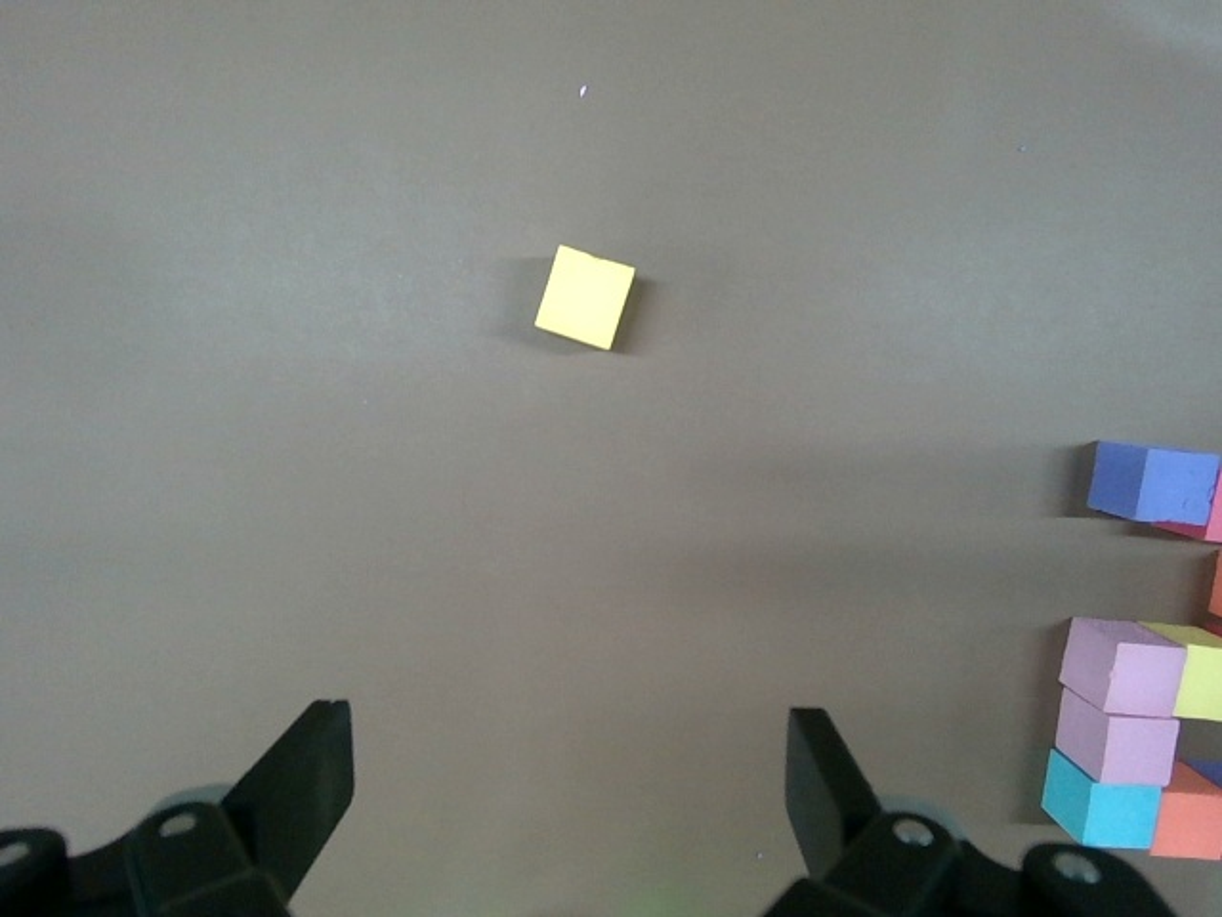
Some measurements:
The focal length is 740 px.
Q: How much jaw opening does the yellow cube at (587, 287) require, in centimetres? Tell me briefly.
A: The yellow cube at (587, 287) has a width of 5.8 cm.
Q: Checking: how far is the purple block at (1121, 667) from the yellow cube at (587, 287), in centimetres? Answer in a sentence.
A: The estimated distance from the yellow cube at (587, 287) to the purple block at (1121, 667) is 53.2 cm.
